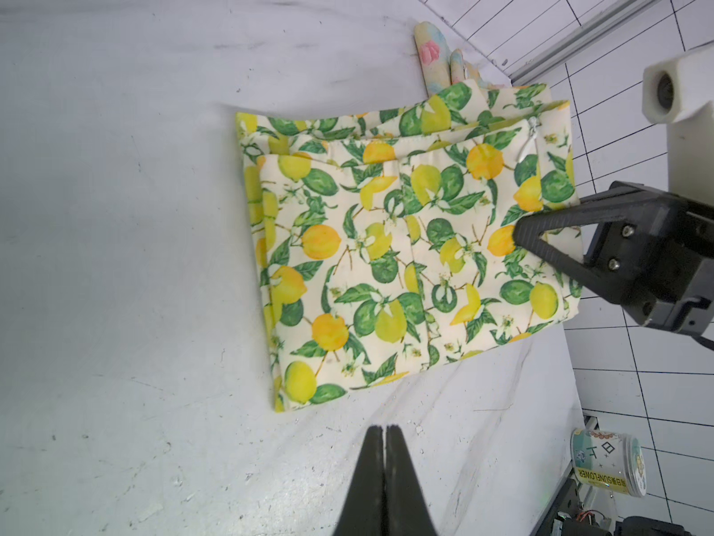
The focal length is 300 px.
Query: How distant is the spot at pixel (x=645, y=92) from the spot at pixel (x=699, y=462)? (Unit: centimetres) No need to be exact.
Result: Close to 65 centimetres.
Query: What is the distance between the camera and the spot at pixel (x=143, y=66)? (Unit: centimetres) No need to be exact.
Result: Estimated at 19 centimetres.
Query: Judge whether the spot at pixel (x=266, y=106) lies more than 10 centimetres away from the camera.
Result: Yes
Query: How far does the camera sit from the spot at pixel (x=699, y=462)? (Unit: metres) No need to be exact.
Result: Maybe 0.47 metres.
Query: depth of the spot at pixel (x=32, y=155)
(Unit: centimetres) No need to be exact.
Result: Approximately 16 centimetres.
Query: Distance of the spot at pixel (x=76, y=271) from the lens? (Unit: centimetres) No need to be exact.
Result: About 16 centimetres.
